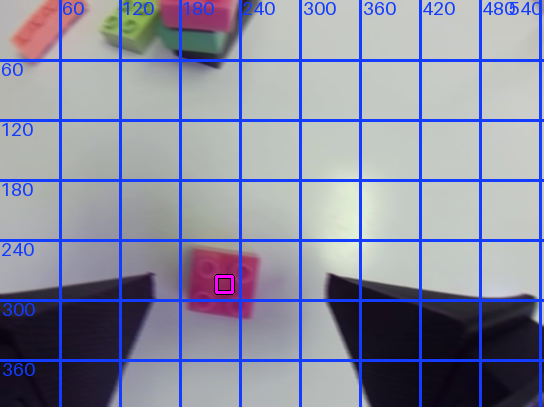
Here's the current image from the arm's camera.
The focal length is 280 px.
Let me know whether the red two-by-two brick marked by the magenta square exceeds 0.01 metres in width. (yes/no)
Yes
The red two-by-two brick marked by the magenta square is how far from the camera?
About 0.128 metres from the camera.
